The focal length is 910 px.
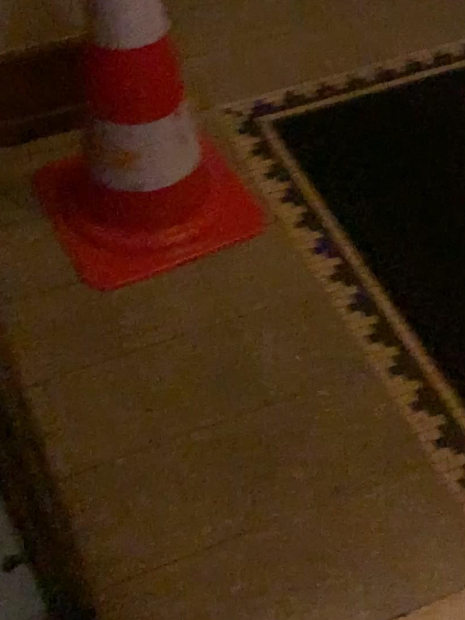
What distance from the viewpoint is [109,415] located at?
5.26 feet

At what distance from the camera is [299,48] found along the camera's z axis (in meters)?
2.26

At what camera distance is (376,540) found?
1.45 meters

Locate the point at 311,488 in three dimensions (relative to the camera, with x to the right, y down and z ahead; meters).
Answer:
(0.13, 0.29, 1.51)

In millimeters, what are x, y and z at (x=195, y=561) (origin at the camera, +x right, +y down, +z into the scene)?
(-57, 388, 1436)

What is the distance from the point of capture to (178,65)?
2.19 m

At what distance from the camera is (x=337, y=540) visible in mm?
1454

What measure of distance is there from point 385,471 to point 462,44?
124cm

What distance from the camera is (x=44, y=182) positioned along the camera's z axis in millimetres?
1962

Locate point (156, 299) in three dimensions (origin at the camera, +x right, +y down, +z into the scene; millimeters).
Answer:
(-147, -22, 1766)

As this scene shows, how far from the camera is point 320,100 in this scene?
2133 mm

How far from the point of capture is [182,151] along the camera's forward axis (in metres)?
1.77

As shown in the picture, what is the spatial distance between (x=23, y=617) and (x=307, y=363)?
64 cm

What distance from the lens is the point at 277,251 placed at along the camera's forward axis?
1.84 meters
